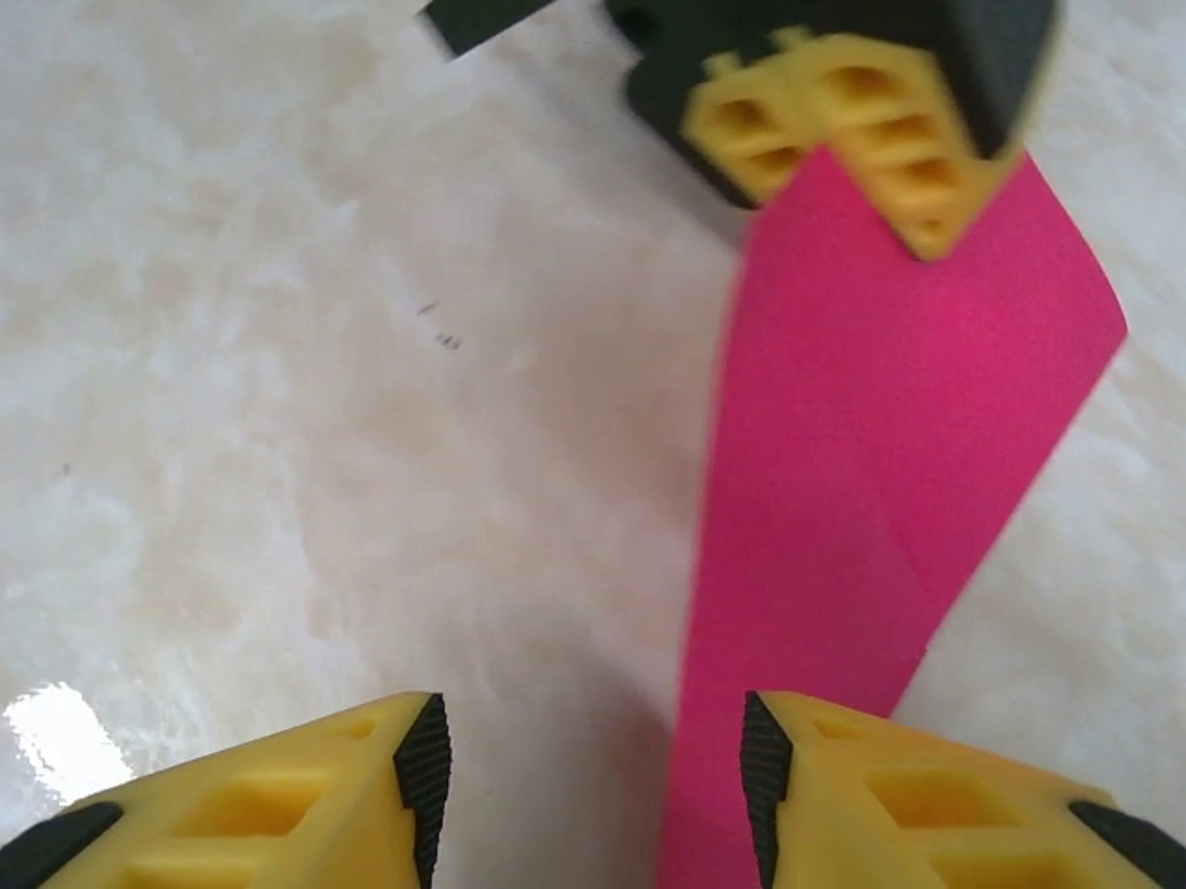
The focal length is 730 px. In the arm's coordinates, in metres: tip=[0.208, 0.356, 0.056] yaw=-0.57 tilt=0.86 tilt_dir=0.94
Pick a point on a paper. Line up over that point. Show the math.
Paper: pixel (890, 463)
Where the gripper would land: (578, 741)
Error right in the picture ~ 0.059 m
Error up in the picture ~ 0.049 m
Picture right, in the arm's axes = (cos(yaw), sin(yaw)) = (cos(-0.57), sin(-0.57)) = (0.842, -0.540)
Picture up, in the arm's axes = (-sin(yaw), cos(yaw)) = (0.540, 0.842)
Move = error right * picture right + error up * picture up = 0.059 * (0.842, -0.540) + 0.049 * (0.540, 0.842) = (0.076, 0.009) m
Goal = tip + move = (0.208, 0.356) + (0.076, 0.009) = (0.284, 0.365) m
Distance to move = sqrt(0.076**2 + 0.009**2) = 0.077 m
Lined up already (within 0.02 m)? 0.077 >= 0.02, so no
